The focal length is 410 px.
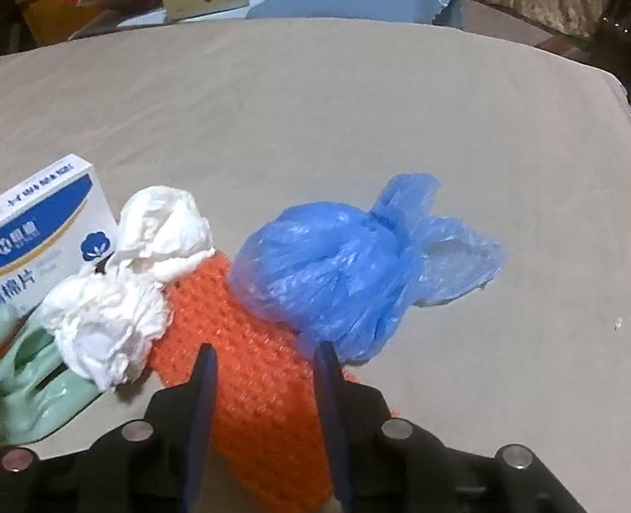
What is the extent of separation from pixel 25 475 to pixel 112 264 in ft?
0.470

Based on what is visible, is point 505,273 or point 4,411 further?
point 505,273

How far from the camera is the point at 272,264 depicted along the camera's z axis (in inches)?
6.97

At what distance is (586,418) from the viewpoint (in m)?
0.156

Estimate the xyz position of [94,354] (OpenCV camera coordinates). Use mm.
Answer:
(-95, 43, 154)

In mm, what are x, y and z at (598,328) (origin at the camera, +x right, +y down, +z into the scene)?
(159, 40, 183)

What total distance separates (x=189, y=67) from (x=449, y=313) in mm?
355

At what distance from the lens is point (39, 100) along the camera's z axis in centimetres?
40.1

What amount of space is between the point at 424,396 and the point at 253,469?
0.083m

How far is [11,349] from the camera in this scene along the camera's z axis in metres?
0.160

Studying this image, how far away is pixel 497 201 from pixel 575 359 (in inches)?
4.36

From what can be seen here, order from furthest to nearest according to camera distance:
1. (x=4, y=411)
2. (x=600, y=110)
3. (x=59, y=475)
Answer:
(x=600, y=110) > (x=4, y=411) > (x=59, y=475)

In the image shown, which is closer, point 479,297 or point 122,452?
point 122,452

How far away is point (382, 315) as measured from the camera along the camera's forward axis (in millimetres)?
170

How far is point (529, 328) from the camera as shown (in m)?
0.189

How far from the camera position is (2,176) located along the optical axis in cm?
30.9

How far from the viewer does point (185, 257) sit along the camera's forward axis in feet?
0.691

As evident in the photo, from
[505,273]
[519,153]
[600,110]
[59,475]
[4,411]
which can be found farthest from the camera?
[600,110]

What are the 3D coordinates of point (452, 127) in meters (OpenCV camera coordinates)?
(0.106, -0.096, 0.286)

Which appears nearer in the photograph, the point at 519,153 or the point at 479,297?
the point at 479,297

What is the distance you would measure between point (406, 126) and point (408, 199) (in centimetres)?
12.2

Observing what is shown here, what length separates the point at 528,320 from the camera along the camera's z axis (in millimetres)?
192

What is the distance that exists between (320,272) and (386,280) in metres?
0.029
